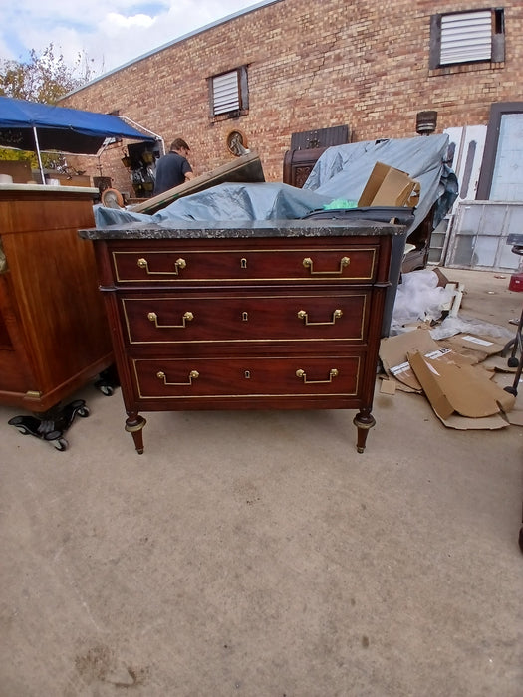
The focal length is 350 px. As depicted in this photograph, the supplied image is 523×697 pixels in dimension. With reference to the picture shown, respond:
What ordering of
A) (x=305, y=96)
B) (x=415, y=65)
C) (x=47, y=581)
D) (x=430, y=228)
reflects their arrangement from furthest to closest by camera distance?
(x=305, y=96)
(x=415, y=65)
(x=430, y=228)
(x=47, y=581)

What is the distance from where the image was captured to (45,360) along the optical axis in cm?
177

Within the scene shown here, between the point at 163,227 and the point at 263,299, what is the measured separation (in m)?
0.49

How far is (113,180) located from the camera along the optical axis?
11336 millimetres

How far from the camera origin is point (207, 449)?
5.86ft

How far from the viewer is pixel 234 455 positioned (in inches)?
68.4

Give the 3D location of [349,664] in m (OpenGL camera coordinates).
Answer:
(0.23, -0.84, -0.94)

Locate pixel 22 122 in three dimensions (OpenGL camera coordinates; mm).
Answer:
(-4121, 3889, -6113)

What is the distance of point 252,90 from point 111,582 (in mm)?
8835

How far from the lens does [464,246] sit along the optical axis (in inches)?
232

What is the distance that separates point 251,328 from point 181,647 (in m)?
1.07

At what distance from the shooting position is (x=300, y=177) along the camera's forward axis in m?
5.48

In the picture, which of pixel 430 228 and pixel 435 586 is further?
pixel 430 228

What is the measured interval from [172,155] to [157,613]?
470 cm

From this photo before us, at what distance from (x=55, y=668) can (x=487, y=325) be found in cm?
340

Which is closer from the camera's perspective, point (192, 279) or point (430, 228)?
point (192, 279)

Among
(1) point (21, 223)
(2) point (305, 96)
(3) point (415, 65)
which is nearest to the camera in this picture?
(1) point (21, 223)

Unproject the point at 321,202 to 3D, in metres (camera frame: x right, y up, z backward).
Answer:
(0.46, 1.13, -2.74)

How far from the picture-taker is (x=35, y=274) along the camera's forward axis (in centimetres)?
169

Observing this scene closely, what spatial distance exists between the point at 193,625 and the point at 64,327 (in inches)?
60.0

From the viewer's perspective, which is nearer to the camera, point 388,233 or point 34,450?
point 388,233

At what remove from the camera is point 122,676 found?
3.04 ft

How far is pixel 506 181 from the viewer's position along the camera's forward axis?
18.2 ft
